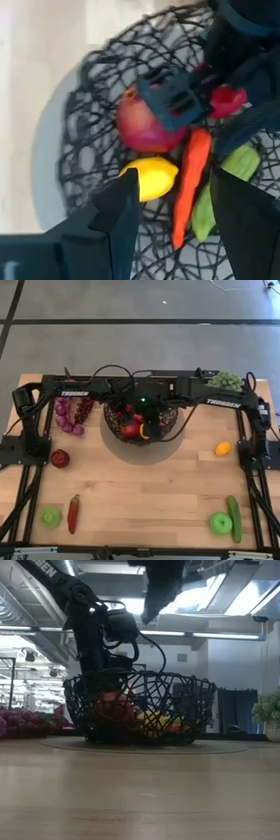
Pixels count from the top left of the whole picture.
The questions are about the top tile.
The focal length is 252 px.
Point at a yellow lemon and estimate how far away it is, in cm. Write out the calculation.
Position in the image: (149, 178)
Opposite edges: (138, 159), (165, 193)
Size in the image = sqrt((165 - 138)**2 + (193 - 159)**2) = 43 px
True size ~ 4.7 cm
Distance from the camera = focal length * true size / size in the image = 252 * 4.7 / 43 = 27.5 cm
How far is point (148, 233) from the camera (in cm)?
30.8
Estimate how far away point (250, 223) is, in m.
0.07
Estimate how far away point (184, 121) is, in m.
0.21
